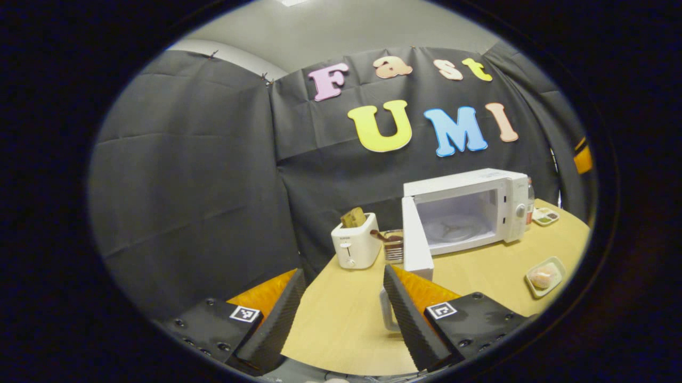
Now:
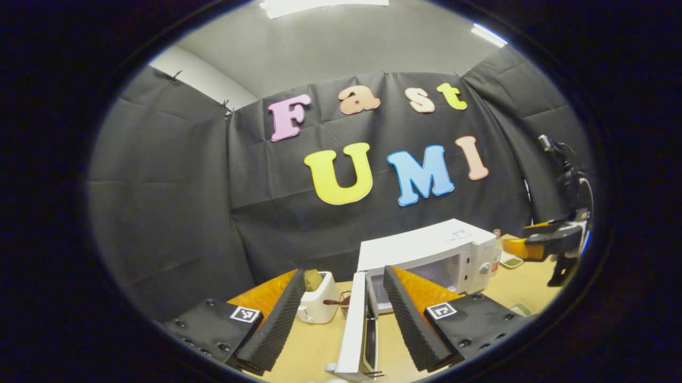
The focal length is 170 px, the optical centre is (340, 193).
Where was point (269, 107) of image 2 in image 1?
[310, 75]
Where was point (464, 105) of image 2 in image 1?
[490, 77]
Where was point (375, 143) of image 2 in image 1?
[411, 102]
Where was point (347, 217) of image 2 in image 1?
[389, 165]
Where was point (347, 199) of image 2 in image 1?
[389, 146]
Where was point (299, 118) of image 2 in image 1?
[339, 81]
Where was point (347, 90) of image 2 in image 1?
[380, 59]
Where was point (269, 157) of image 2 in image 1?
[314, 114]
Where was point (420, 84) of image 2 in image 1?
[446, 57]
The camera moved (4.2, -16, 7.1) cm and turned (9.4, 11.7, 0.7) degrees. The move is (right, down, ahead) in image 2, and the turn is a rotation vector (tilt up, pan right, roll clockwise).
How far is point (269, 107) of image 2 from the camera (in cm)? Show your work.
In image 1: (310, 75)
Lens distortion: too large to triangulate
Estimated depth ≈ 94.9 cm
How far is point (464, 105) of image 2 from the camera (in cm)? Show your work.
In image 1: (490, 77)
Lens distortion: too large to triangulate
Estimated depth ≈ 84.9 cm
